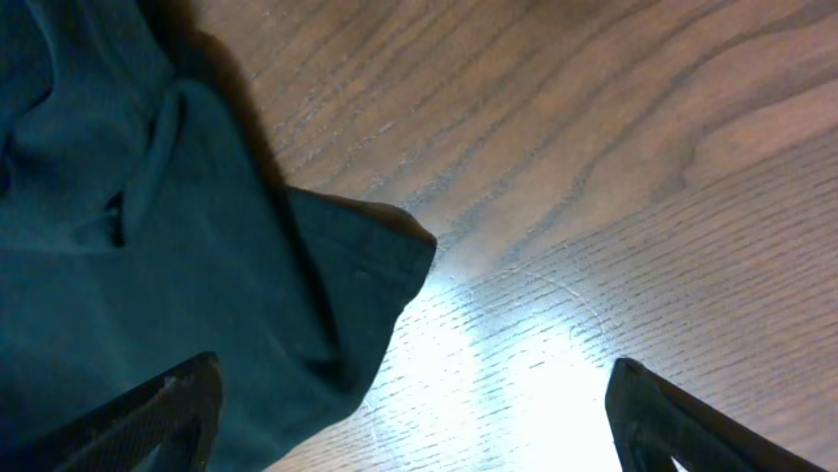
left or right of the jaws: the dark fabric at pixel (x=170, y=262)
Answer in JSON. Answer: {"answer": "left"}
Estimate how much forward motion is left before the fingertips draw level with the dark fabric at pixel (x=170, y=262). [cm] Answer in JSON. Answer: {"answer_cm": 11.0}
